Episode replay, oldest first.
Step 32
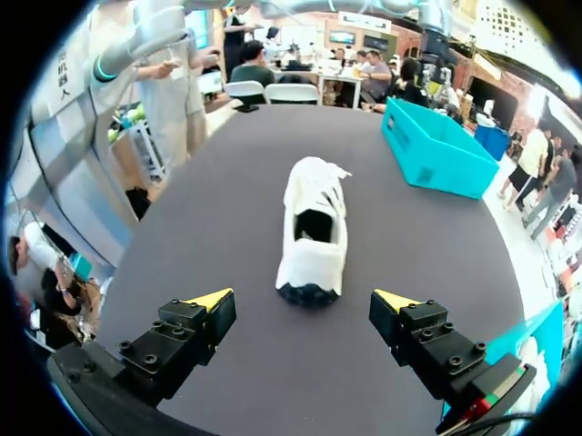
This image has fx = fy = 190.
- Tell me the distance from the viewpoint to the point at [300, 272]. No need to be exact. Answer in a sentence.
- The estimated depth of the point at [300, 272] from the camera is 20 cm.
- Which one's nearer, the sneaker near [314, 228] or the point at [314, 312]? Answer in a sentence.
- In the comparison between the sneaker near [314, 228] and the point at [314, 312], the closer to the camera is the point at [314, 312].
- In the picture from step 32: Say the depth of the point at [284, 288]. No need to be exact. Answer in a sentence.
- The point at [284, 288] is at a depth of 25 cm.
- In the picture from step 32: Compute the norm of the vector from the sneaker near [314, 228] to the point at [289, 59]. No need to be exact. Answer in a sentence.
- The direct distance between the sneaker near [314, 228] and the point at [289, 59] works out to 323 cm.
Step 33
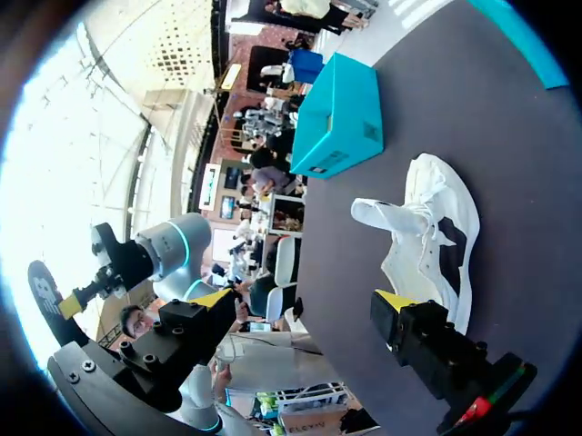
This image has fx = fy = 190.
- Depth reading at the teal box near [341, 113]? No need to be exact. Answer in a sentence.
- The teal box near [341, 113] is at a depth of 37 cm.
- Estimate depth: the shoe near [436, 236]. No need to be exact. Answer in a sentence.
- The depth of the shoe near [436, 236] is 18 cm.
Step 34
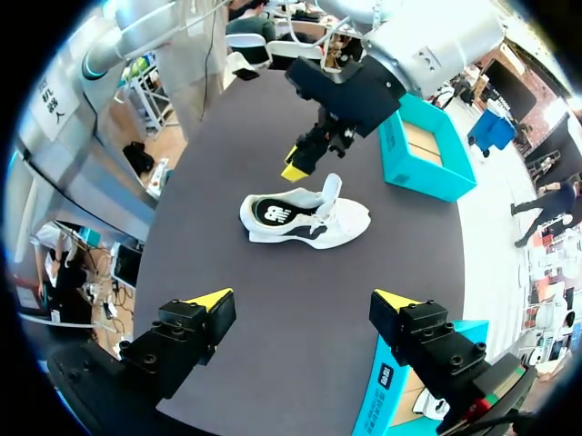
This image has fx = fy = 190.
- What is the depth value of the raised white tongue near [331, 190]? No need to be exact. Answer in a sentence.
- The estimated depth of the raised white tongue near [331, 190] from the camera is 35 cm.
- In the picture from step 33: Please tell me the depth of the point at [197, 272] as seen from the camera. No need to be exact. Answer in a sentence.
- Seen from the camera, the point at [197, 272] lies at a depth of 36 cm.
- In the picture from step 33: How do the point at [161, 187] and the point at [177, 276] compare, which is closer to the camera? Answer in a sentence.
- Measured from the camera, the closer of the point at [161, 187] and the point at [177, 276] is the point at [177, 276].
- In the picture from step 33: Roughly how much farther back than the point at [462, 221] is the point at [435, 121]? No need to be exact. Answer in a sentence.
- With the point at [462, 221] set to zero depth, the point at [435, 121] sits at 7 cm.
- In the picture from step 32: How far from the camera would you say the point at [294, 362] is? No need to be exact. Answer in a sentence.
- The point at [294, 362] is at a depth of 20 cm.
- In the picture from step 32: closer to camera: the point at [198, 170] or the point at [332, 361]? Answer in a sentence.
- Between the point at [332, 361] and the point at [198, 170], the nearer to the camera turns out to be the point at [332, 361].
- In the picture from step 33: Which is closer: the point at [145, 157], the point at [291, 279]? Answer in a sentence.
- Between the point at [145, 157] and the point at [291, 279], the one that comes first in depth is the point at [291, 279].
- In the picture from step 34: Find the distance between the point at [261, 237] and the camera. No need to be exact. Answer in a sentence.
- The distance from the camera to the point at [261, 237] is 41 cm.
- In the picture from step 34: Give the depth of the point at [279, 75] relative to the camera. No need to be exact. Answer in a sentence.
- The image puts the point at [279, 75] at a depth of 69 cm.
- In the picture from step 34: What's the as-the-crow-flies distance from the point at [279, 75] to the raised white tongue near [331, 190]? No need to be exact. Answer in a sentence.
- The point at [279, 75] and the raised white tongue near [331, 190] sit about 74 cm from each other.
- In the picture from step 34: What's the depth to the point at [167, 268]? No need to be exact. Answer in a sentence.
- The point at [167, 268] has a depth from the camera of 38 cm.
